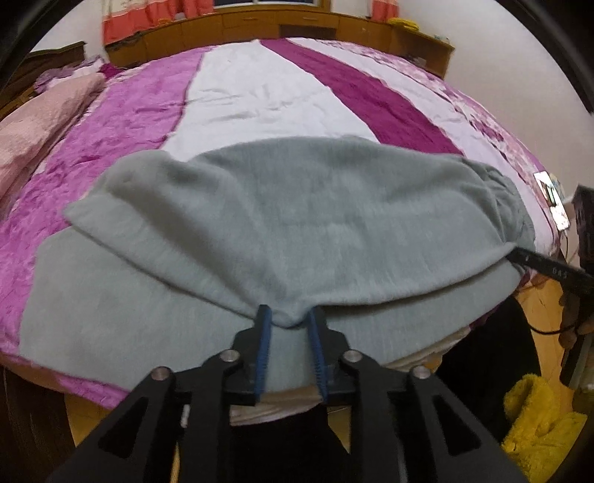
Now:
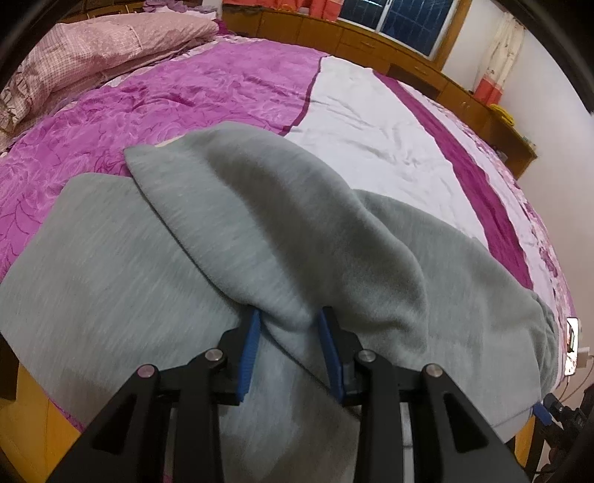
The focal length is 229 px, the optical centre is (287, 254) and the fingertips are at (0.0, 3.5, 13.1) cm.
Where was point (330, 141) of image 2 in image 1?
[196, 128]
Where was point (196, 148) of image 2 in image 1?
[97, 187]
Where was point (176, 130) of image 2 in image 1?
[90, 182]
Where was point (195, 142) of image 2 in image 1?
[99, 185]
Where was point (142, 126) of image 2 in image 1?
[69, 192]
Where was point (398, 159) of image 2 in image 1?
[262, 109]
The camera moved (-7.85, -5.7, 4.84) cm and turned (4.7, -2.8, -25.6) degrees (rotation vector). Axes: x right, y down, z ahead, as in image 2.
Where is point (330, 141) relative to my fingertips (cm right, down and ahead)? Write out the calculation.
In image 1: (196, 128)
Lens distortion: too large to triangulate
Depth ~ 23.0 cm
Right of the camera ~ 4.8 cm
Down from the camera ~ -12.6 cm
From the fingertips = (right, down, depth) - fingertips = (4.8, -12.6, 23.0) - (0.0, 3.5, 13.1) = (4.8, -16.1, 9.9) cm
Between the fingers? no
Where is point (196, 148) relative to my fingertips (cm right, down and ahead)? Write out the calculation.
In image 1: (97, 187)
Lens distortion: too large to triangulate
Depth ~ 14.3 cm
Right of the camera ~ -6.6 cm
Down from the camera ~ -7.6 cm
From the fingertips = (right, down, depth) - fingertips = (-6.6, -7.6, 14.3) - (0.0, 3.5, 13.1) = (-6.6, -11.1, 1.2) cm
Between the fingers? no
